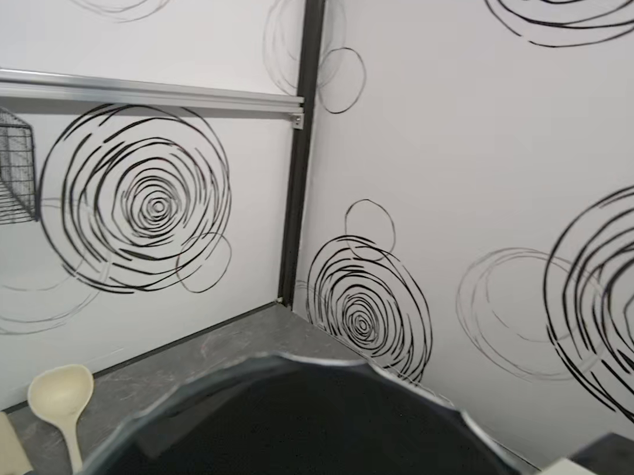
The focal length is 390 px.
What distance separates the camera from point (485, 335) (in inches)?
25.77

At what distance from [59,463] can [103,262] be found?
0.868ft

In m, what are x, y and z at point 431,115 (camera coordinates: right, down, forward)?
(0.188, -0.190, 0.652)

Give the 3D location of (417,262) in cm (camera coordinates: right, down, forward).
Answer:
(17.9, 4.2, 71.4)

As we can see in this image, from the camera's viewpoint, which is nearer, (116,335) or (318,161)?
(116,335)

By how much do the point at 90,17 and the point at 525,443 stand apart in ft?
2.845

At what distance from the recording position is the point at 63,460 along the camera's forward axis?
0.480 metres

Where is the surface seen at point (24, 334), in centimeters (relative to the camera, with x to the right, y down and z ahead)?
(-43.0, 13.3, 56.4)

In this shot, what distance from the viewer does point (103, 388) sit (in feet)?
1.954

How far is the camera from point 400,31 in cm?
66.5

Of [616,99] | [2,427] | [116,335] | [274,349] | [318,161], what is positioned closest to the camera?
[2,427]

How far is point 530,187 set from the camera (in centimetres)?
57.3

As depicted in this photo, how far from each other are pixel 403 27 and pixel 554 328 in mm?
503

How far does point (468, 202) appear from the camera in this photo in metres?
0.636

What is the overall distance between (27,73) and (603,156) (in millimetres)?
717

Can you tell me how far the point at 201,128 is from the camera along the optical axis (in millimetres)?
673

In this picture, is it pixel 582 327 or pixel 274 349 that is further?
pixel 274 349

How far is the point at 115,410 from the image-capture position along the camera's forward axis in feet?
1.843

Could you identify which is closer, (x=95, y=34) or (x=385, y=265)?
(x=95, y=34)

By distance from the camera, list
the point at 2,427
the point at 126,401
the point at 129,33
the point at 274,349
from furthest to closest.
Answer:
the point at 274,349 > the point at 126,401 > the point at 129,33 > the point at 2,427

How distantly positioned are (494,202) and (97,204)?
0.609m

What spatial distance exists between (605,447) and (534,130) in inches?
19.12

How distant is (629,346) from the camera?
1.733ft
